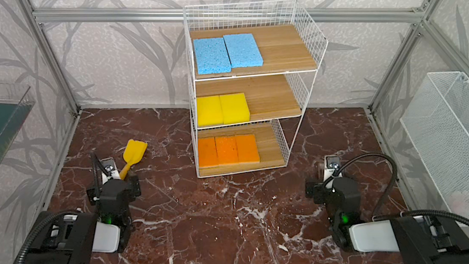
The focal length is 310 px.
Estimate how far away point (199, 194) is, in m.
0.999
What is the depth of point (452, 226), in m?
0.503
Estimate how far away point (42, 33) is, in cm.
99.8
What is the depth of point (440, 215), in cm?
51.6
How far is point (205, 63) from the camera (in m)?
0.727
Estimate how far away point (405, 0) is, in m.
0.957
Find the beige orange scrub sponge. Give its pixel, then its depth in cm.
(212, 150), 106.8 cm
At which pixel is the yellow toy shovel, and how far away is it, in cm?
(134, 152), 109.2 cm
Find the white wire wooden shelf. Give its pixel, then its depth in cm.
(253, 66), 74.2 cm
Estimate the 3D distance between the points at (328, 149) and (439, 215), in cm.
60.4
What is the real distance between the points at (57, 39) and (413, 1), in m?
1.130
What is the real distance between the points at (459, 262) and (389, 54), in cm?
84.0
